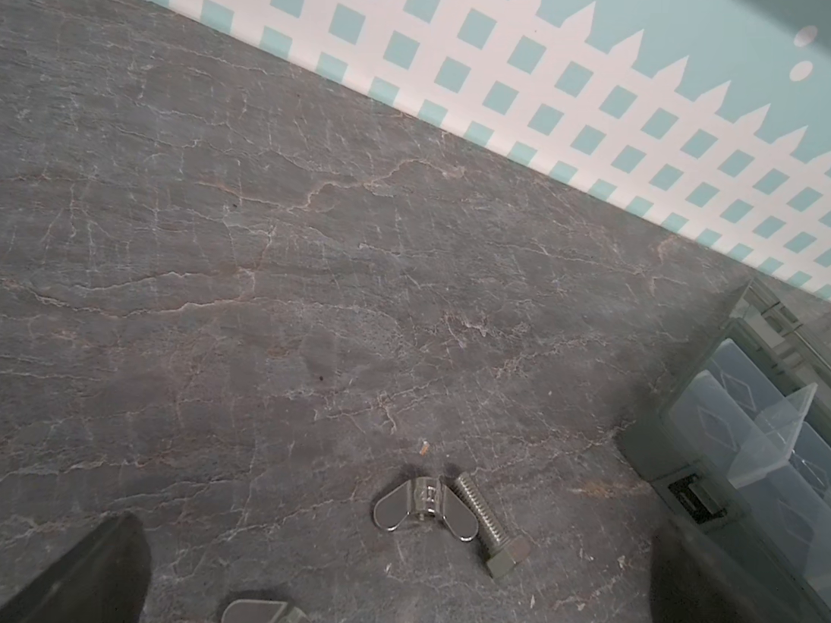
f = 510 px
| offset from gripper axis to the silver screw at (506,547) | Right: 0.064 metres, then down: 0.167 metres. |
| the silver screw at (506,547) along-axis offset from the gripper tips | 0.119 metres. |
